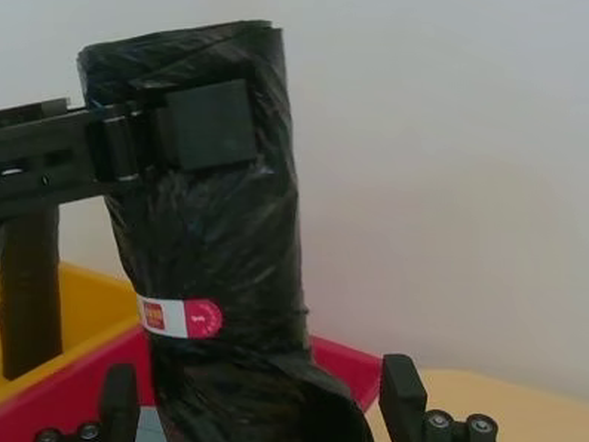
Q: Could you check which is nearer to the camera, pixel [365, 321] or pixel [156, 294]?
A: Pixel [156, 294]
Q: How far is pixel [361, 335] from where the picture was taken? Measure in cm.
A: 46.9 cm
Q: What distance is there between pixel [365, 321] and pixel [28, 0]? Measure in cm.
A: 41.7 cm
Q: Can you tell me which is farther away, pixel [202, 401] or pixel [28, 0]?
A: Pixel [28, 0]
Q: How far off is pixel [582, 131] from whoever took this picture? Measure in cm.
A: 38.8 cm
